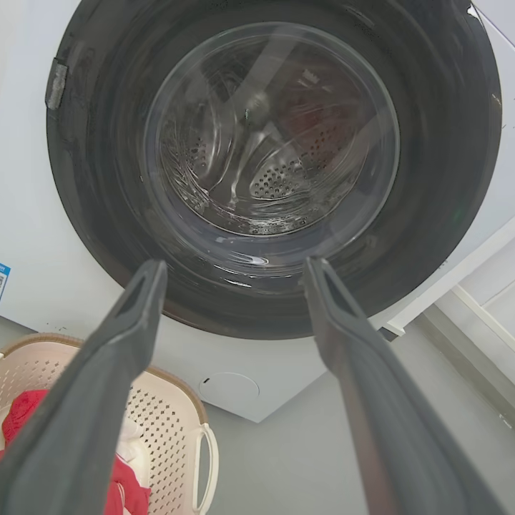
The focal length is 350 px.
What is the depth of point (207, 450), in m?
0.585
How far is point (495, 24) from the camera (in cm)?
34.0
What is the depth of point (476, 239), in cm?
45.8
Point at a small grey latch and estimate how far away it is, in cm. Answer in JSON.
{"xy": [55, 91], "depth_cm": 35.2}
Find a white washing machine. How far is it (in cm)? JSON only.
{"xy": [230, 138], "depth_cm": 44.6}
